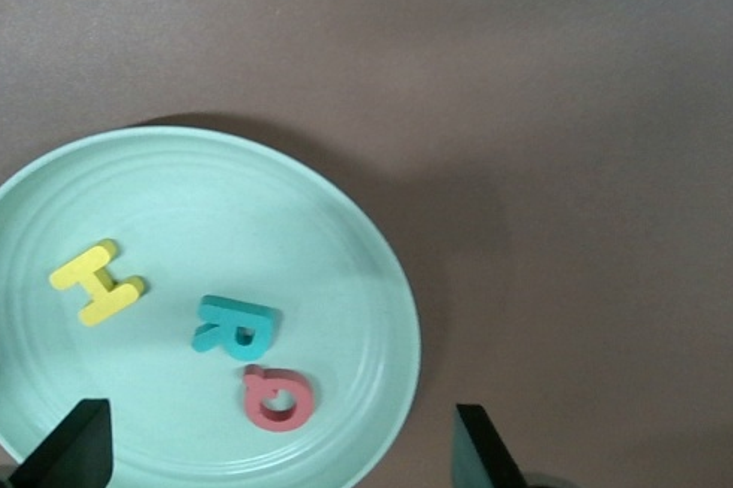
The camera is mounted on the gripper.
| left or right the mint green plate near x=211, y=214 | Left. |
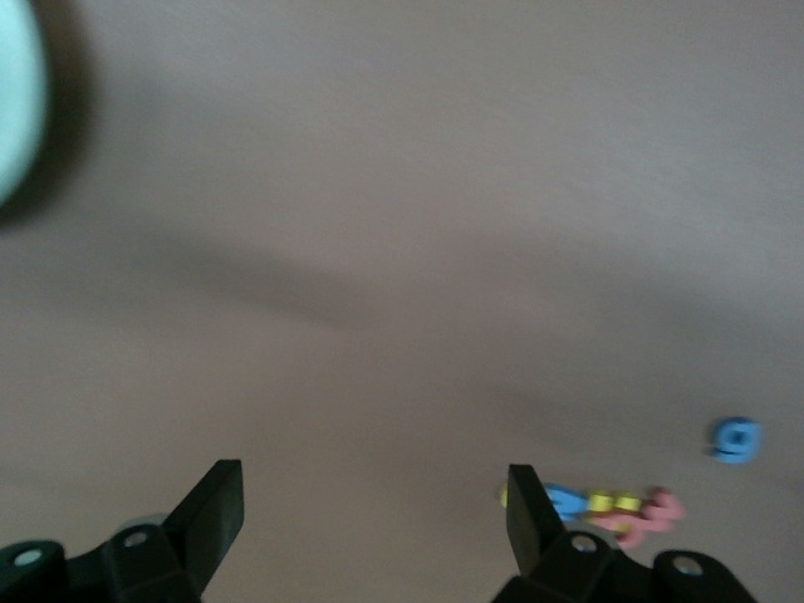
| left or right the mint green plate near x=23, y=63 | Left. |
